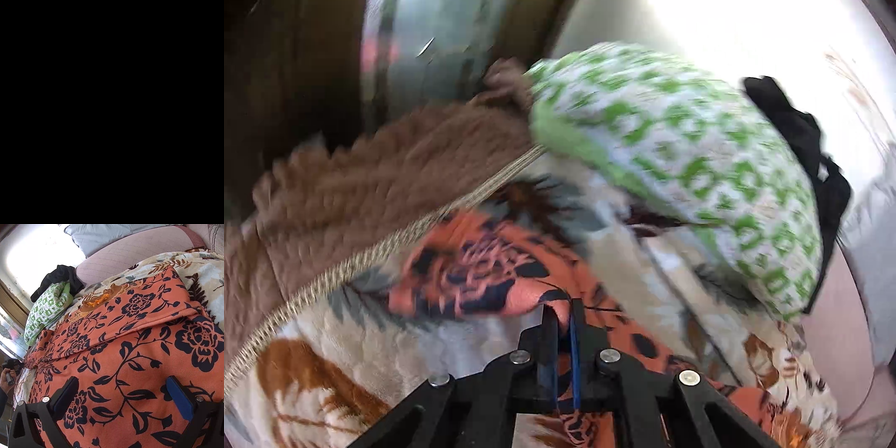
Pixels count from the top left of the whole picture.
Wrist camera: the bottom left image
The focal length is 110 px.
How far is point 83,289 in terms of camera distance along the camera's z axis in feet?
1.740

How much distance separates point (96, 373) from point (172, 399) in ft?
0.355

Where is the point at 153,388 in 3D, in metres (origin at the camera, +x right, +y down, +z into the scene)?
(0.042, 0.054, 0.094)

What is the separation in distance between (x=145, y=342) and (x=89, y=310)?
9.68 inches

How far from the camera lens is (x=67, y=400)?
0.077 meters

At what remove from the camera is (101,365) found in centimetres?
15.1

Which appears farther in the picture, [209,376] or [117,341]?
[117,341]

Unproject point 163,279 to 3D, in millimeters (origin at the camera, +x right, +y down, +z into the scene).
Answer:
(108, -129, 191)

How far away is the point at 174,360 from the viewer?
9.9 centimetres

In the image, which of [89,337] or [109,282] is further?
[109,282]

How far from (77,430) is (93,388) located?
0.241 feet

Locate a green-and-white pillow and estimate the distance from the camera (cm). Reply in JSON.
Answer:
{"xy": [47, 310], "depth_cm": 50.3}

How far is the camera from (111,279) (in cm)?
46.2

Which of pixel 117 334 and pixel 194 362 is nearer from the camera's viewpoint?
pixel 194 362

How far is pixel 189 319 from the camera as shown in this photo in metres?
0.115

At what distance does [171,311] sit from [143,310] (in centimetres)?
5.5

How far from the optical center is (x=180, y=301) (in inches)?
4.87

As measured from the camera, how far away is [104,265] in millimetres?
442
